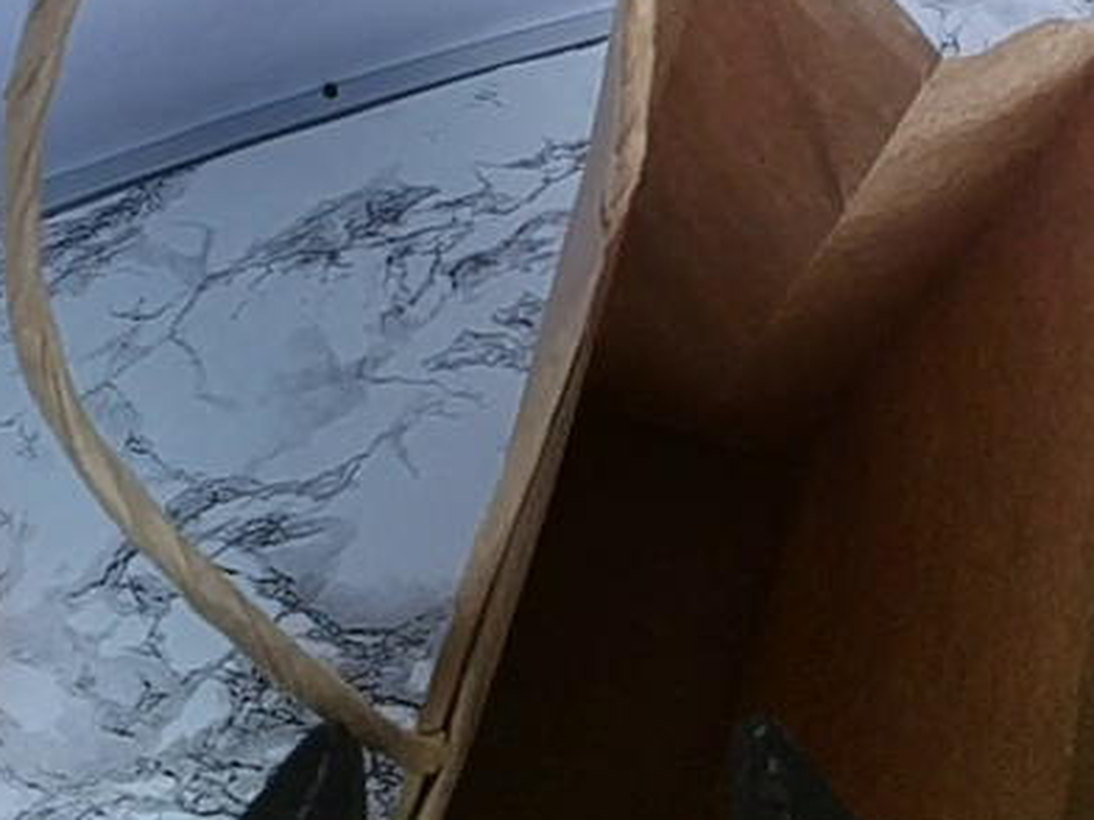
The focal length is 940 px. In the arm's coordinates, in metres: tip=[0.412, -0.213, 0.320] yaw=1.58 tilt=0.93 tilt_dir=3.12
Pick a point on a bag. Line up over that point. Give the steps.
Bag: pixel (950, 481)
Going straight down, the gripper lands at: (520, 753)
Gap right in the picture ≈ 0.116 m
Gap up in the picture ≈ 0.065 m
Picture right, in the arm's axes = (cos(yaw), sin(yaw)) = (cos(1.58), sin(1.58)) = (-0.009, 1.000)
Picture up, in the arm's axes = (-sin(yaw), cos(yaw)) = (-1.000, -0.009)
Move = gap right * picture right + gap up * picture up = 0.116 * (-0.009, 1.000) + 0.065 * (-1.000, -0.009) = (-0.066, 0.115) m
New position = tip + move = (0.412, -0.213) + (-0.066, 0.115) = (0.346, -0.098) m
Length of the move = sqrt((-0.066)^2 + 0.115^2) = 0.133 m
Already lined up (within 0.02 m)? 0.133 >= 0.02, so no
